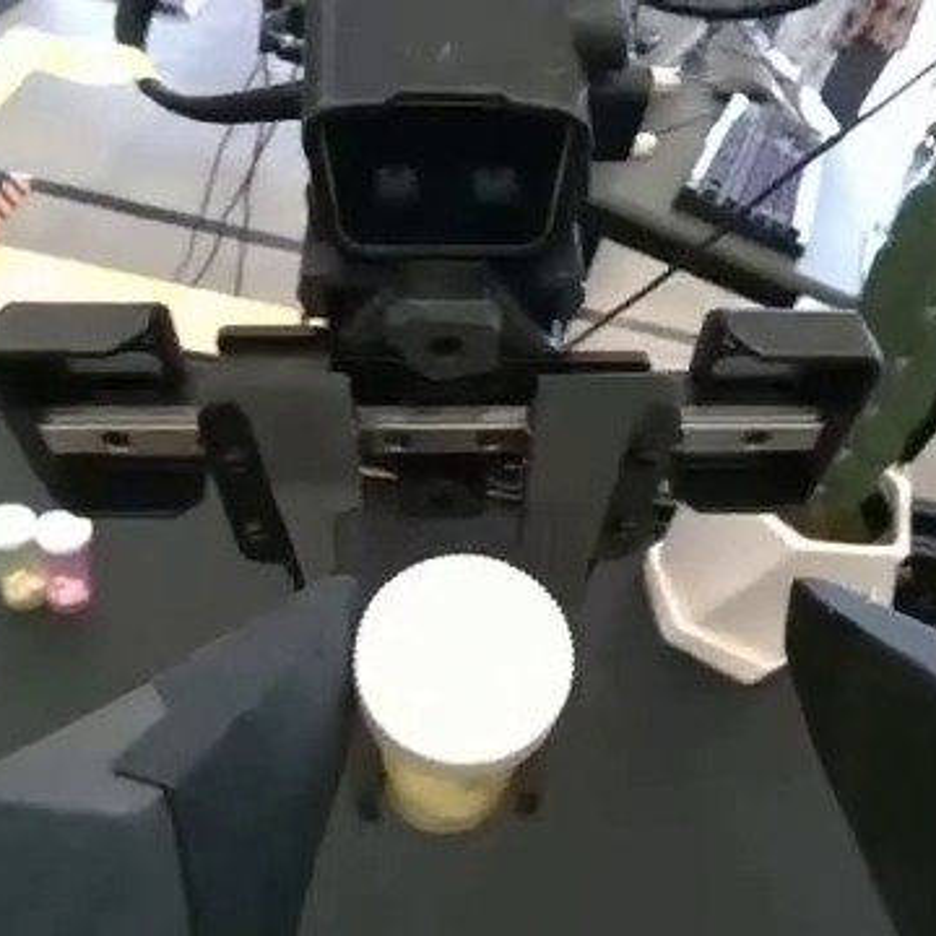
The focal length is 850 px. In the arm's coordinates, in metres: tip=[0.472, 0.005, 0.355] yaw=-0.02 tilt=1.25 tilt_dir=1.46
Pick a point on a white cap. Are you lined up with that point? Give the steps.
White cap: at (466, 638)
Where the gripper would land, going straight down: (570, 622)
Offset right in the picture ≈ -0.013 m
Offset up in the picture ≈ -0.002 m
Picture right, in the arm's axes = (cos(yaw), sin(yaw)) = (cos(-0.02), sin(-0.02)) = (1.000, -0.020)
Picture up, in the arm's axes = (-sin(yaw), cos(yaw)) = (0.020, 1.000)
Move = offset right · picture right + offset up · picture up = -0.013 · (1.000, -0.020) + (-0.002) · (0.020, 1.000) = (-0.013, -0.002) m
Goal = tip + move = (0.472, 0.005) + (-0.013, -0.002) = (0.459, 0.003) m
Distance to move = √((-0.013)² + (-0.002)²) = 0.013 m
Lined up (within 0.02 m)? 0.013 < 0.02, so yes
